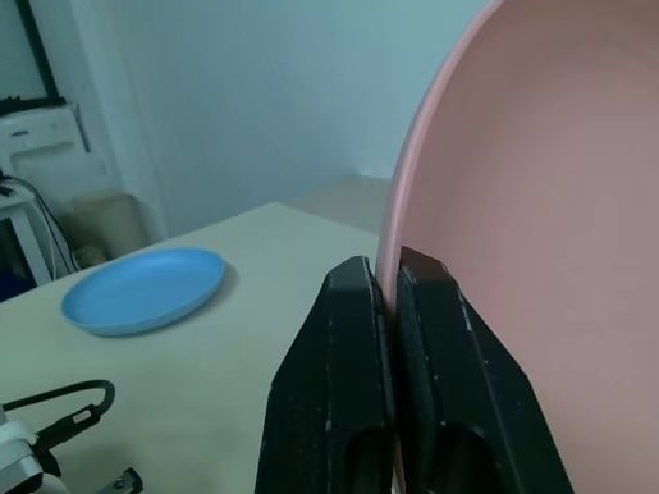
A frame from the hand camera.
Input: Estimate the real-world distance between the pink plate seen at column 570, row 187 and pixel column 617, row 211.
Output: 1.9cm.
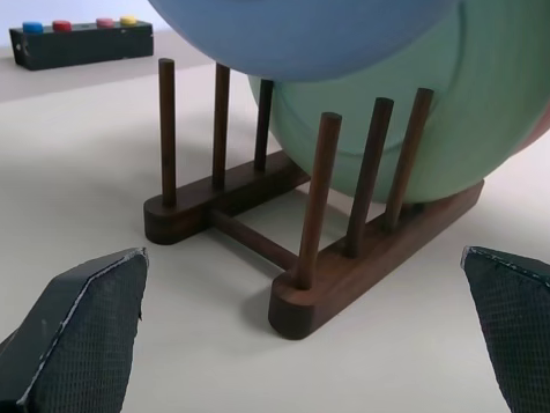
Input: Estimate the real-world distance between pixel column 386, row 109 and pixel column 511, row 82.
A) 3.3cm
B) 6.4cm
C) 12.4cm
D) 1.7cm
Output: B
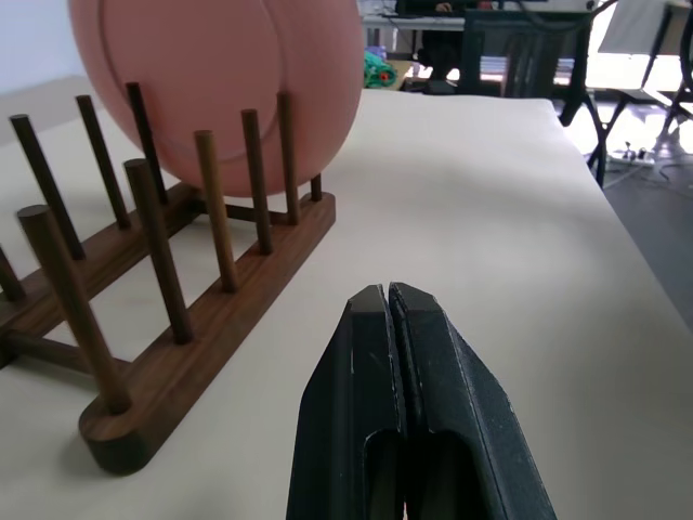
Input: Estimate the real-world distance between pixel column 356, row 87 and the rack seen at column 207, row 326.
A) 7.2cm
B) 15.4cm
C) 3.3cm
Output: B
